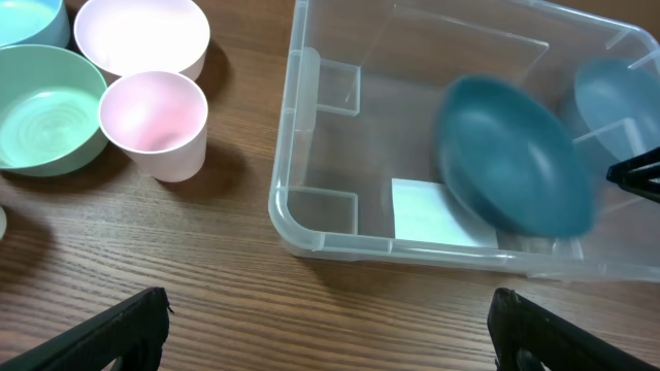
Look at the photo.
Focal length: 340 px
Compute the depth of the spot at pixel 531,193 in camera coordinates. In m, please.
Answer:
~0.352 m
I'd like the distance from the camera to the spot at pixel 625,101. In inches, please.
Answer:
~14.8 in
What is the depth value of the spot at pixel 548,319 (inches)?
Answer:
~2.8 in
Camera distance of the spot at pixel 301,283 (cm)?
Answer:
~30.9 cm
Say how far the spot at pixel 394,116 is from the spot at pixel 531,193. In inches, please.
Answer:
~6.8 in
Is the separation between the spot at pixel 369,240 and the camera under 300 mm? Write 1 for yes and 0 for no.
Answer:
1
